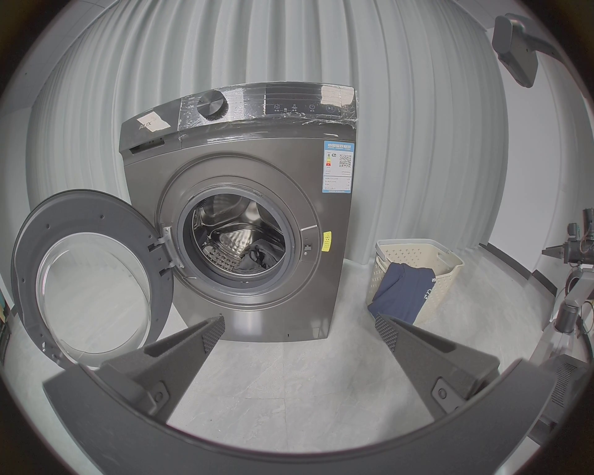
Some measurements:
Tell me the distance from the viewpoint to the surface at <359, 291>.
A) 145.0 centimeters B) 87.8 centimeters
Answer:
B)
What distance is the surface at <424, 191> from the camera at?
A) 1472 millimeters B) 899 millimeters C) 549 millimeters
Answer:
B)
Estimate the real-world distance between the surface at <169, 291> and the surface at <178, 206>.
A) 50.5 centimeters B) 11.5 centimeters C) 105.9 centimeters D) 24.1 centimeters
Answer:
D)
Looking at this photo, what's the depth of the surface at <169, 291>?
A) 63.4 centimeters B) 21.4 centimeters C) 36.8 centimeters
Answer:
C)
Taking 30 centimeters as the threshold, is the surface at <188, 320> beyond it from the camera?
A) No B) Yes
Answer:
B)
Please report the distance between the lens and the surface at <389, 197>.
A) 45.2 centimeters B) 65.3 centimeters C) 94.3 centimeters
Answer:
C)
